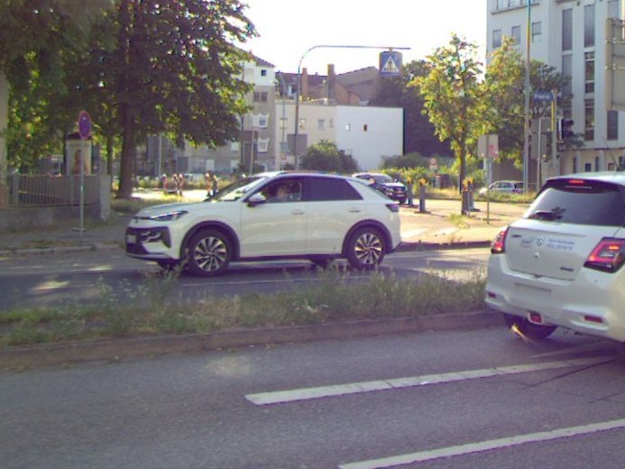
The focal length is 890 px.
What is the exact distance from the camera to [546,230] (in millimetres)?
6800

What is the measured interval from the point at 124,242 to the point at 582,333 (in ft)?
49.0

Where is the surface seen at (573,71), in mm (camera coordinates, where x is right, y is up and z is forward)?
(20948, 12507, 68978)

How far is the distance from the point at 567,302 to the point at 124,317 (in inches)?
137

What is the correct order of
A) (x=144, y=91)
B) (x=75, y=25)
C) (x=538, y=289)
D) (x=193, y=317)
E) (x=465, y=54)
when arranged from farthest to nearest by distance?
(x=465, y=54) → (x=144, y=91) → (x=75, y=25) → (x=193, y=317) → (x=538, y=289)

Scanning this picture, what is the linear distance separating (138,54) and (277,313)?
33.3 m

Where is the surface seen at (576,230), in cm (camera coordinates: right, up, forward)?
(199, 3, 655)

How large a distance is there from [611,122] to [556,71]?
5.66m

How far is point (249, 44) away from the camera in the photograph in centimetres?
4386

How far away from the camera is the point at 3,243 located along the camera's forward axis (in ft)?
62.4

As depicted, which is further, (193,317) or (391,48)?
(391,48)

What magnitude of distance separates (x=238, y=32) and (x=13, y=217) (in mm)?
21401

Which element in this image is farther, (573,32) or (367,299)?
(573,32)

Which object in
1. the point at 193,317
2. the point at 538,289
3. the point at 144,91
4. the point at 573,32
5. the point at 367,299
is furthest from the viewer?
the point at 573,32

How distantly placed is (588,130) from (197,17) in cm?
3897

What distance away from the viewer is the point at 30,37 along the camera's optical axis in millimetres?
19662

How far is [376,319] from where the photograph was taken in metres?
8.01

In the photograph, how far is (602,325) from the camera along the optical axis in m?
6.31

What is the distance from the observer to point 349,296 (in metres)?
8.32

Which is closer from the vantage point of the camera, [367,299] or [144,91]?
[367,299]

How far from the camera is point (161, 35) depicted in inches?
1511

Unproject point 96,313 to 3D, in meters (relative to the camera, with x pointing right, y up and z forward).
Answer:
(-1.82, -0.63, 7.85)

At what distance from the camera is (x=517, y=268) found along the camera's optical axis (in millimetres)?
7071
